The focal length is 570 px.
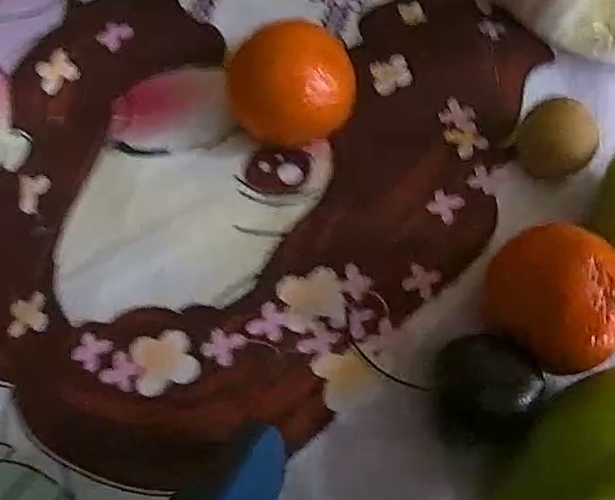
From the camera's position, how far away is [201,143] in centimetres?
16.6

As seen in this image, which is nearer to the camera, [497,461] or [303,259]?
[497,461]

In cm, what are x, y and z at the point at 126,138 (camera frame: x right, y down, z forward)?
(-5.7, -3.4, 16.5)

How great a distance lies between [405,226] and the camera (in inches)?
6.21

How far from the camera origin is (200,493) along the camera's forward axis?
8.9cm

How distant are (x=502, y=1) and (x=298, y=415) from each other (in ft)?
0.506

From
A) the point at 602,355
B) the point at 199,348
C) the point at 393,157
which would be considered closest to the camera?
the point at 602,355

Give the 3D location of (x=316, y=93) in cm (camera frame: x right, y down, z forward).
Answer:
(0.1, -4.2, 14.9)

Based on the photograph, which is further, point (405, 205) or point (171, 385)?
point (405, 205)

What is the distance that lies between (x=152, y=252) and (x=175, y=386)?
0.037 meters

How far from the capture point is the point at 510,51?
0.602ft

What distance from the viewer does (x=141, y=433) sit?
13.4 centimetres

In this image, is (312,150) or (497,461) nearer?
(497,461)

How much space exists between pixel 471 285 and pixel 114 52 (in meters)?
0.136

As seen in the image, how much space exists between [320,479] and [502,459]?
0.156 feet

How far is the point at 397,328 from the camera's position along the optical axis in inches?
5.77

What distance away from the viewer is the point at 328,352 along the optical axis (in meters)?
0.144

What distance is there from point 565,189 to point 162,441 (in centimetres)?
14.0

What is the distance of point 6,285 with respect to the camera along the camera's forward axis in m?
0.147

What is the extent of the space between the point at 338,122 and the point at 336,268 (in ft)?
0.139

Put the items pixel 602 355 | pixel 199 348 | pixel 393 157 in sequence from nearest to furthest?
pixel 602 355
pixel 199 348
pixel 393 157

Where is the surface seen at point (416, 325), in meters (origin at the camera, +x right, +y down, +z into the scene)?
(0.029, 0.020, 0.147)

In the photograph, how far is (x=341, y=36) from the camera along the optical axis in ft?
0.599
